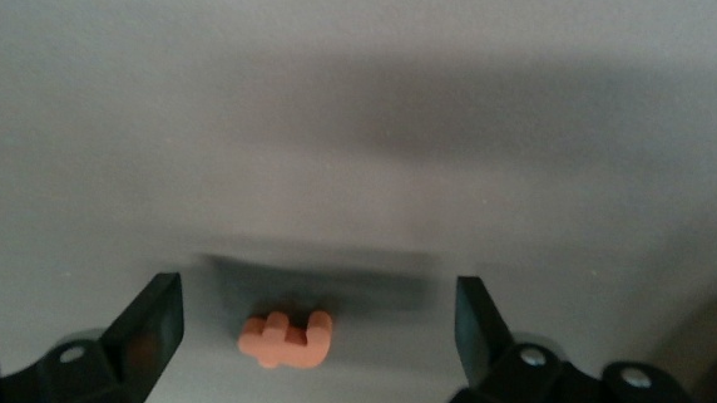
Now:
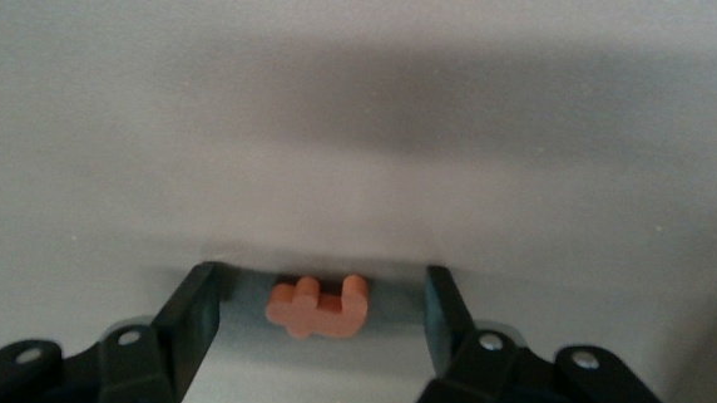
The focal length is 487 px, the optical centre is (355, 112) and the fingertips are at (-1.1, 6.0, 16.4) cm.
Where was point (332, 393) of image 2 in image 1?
out of view
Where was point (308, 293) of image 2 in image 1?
[277, 326]
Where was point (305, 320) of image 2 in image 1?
[273, 351]
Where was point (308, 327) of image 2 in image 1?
[277, 357]
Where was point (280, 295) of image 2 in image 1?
[251, 328]
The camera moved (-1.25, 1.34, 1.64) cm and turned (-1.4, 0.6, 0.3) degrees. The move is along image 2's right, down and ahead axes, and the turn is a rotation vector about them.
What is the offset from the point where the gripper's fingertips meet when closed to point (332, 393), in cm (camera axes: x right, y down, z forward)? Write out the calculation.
In image 1: out of view, so can't triangulate
Depth ≈ 16.1 cm
Right of the camera = (x − centre x) × depth / focal length = (332 − 355) × 16.1 / 487 = -0.8 cm
Down from the camera = (y − centre y) × depth / focal length = (393 − 112) × 16.1 / 487 = 9.3 cm
Offset = (right, down, depth) − fingertips = (-0.8, 9.3, 16.1) − (-1.1, 6.0, 16.4) = (0.3, 3.3, -0.3) cm
Would closing now pinch that exact spot? no
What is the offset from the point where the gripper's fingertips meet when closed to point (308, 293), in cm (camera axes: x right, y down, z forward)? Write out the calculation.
In image 1: (277, 326)
Lens distortion: small
Corrected for the turn = (277, 326) rotated by (1.4, -0.6, -0.3) degrees = (274, 313)
Parallax in x = 274 − 308 = -34 px
Pixels from centre = 274 − 355 = -81 px
Depth = (focal length × move right − pixels from centre × move ahead) / parallax = (487 × (-1.25) − (-81) × 1.64) / (-34) = (-608.75 − (-132.84)) / (-34) = -475.91 / (-34) = 14.0 cm
Right of the camera = (x − centre x) × depth / focal length = (308 − 355) × 14.0 / 487 = -1.4 cm
Down from the camera = (y − centre y) × depth / focal length = (293 − 112) × 14.0 / 487 = 5.2 cm
Offset = (right, down, depth) − fingertips = (-1.4, 5.2, 14.0) − (-1.1, 6.0, 16.4) = (-0.3, -0.8, -2.4) cm
Would closing now pinch that exact spot? maybe
